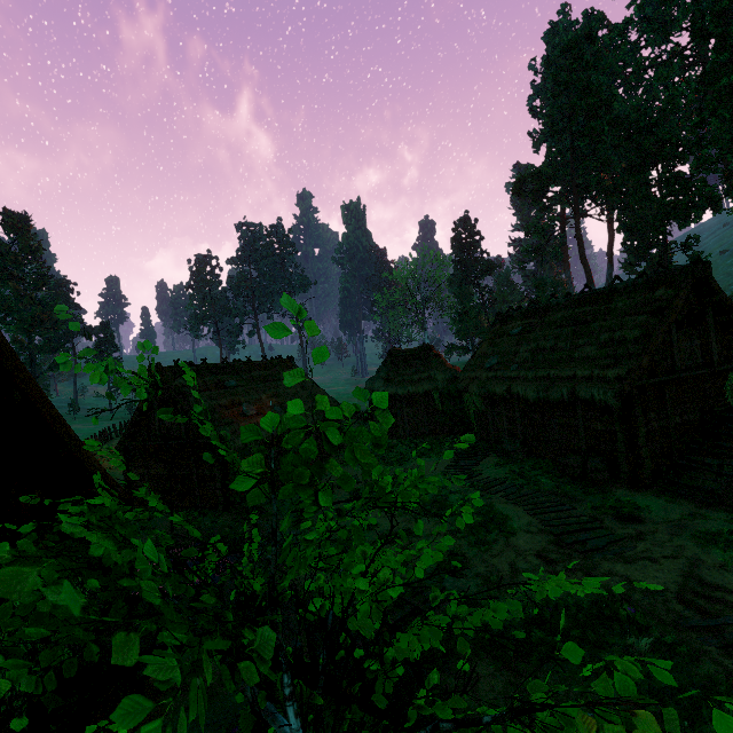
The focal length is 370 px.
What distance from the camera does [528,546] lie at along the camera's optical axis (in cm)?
1020

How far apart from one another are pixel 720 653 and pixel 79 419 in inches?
2964

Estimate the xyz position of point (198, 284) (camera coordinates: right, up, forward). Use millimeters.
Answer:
(-32848, 16032, 71750)

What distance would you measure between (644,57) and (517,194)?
994 inches

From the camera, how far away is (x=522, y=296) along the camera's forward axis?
68750 millimetres

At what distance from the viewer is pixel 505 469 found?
1691cm

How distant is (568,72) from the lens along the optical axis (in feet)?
137

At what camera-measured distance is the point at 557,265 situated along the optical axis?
7912cm

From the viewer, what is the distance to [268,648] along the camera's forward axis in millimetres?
982

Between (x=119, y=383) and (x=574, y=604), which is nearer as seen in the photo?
(x=119, y=383)

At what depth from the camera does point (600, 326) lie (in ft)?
52.7

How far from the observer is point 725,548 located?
8.47m

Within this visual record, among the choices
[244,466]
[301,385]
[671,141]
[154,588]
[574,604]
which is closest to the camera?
[154,588]

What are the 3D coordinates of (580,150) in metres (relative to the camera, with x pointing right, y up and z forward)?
(23.84, 24.10, 40.91)

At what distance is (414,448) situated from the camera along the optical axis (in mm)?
22891

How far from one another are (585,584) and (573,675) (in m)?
6.35

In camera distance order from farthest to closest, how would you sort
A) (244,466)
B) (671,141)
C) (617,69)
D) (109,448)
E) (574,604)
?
(617,69)
(671,141)
(574,604)
(109,448)
(244,466)

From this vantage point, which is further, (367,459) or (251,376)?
(251,376)

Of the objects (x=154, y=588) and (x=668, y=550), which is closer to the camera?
(x=154, y=588)

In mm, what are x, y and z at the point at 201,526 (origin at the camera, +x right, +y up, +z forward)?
(-7825, -7554, 17328)

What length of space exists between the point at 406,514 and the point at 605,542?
634 centimetres

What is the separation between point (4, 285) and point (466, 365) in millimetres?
67455

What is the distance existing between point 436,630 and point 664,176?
45937 millimetres
